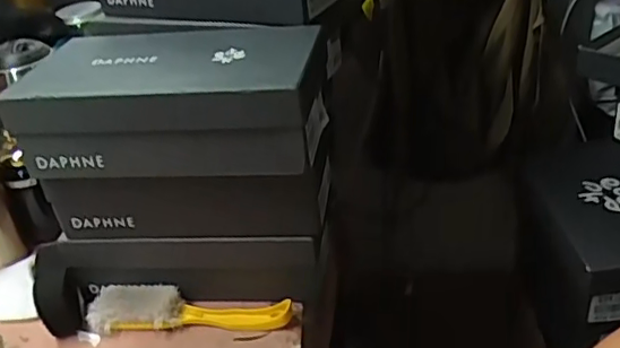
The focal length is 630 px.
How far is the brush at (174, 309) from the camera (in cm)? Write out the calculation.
Edges: (88, 309), (292, 305)
Real size across the view ≈ 23.2 cm
Size in the image = sqrt((292 - 88)^2 + (309 - 305)^2) = 204 px
Distance = focal length * real size / size in the image = 630 * 23.2 / 204 = 71.6 cm
